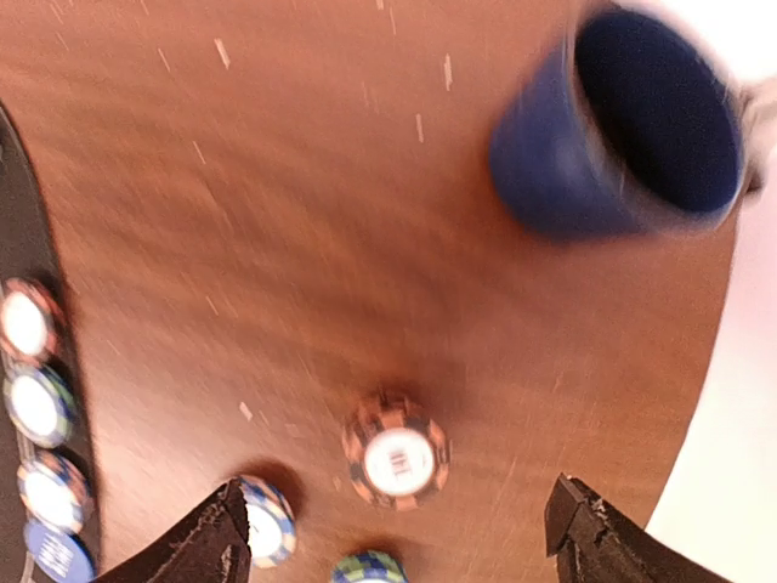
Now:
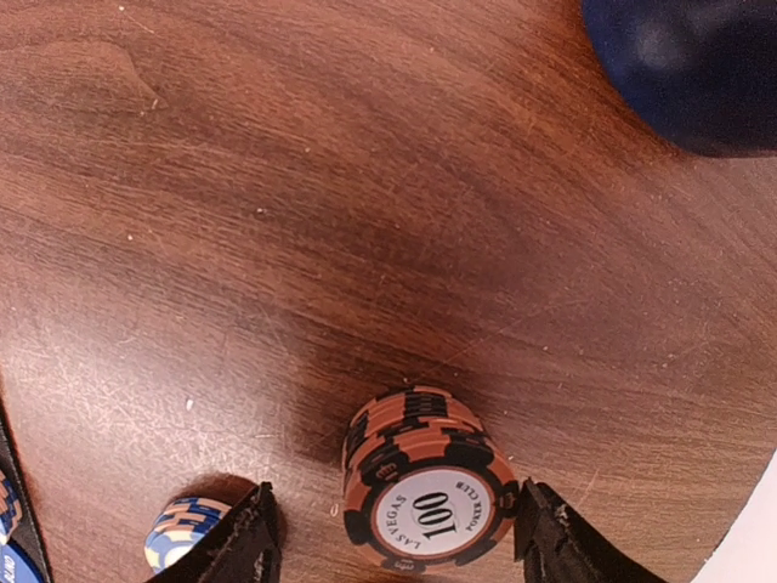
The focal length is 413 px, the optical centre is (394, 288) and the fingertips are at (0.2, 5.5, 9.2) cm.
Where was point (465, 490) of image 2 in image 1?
[417, 448]
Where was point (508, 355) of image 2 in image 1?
[444, 375]
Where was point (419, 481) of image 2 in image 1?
[390, 442]
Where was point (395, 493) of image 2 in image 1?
[376, 450]
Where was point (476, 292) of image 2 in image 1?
[422, 337]
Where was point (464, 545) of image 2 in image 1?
[419, 487]
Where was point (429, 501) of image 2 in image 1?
[396, 454]
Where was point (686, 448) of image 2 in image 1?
[585, 444]
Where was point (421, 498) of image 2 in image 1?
[392, 453]
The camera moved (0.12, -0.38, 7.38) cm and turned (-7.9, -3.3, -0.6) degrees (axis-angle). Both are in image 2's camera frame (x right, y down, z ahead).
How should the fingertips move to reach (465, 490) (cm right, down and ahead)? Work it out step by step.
In image 1: (417, 448)
Lens distortion: large, but it has little effect on this depth
Without the rotation = (417, 448) rotated by (7.9, 3.3, 0.6) degrees = (438, 386)
Disparity in y = 386 - 490 = -104 px
Pixels from centre = 386 - 288 = 98 px
Depth = (focal length · move down - pixels from centre · move ahead) / disparity = (413 · (-0.38) - 98 · 7.38) / (-104) = (-156.94 - 723.24) / (-104) = -880.18 / (-104) = 8.5 cm
Right of the camera ≈ 1.6 cm
Down from the camera ≈ 4.6 cm
Offset = (right, down, depth) - fingertips = (1.6, 4.6, 8.5) - (0.2, 5.5, 9.2) = (1.4, -0.9, -0.7) cm
Would closing now pinch that exact spot? maybe
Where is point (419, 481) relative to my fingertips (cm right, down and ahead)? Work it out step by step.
In image 1: (390, 442)
Lens distortion: large, but it has little effect on this depth
Without the rotation = (390, 442) rotated by (7.9, 3.3, 0.6) degrees = (412, 380)
Disparity in y = 380 - 481 = -101 px
Pixels from centre = 380 - 288 = 92 px
Depth = (focal length · move down - pixels from centre · move ahead) / disparity = (413 · (-0.38) - 92 · 7.38) / (-101) = (-156.94 - 678.96) / (-101) = -835.9 / (-101) = 8.3 cm
Right of the camera ≈ 0.5 cm
Down from the camera ≈ 4.2 cm
Offset = (right, down, depth) - fingertips = (0.5, 4.2, 8.3) - (0.2, 5.5, 9.2) = (0.3, -1.3, -0.9) cm
Would closing now pinch that exact spot? maybe
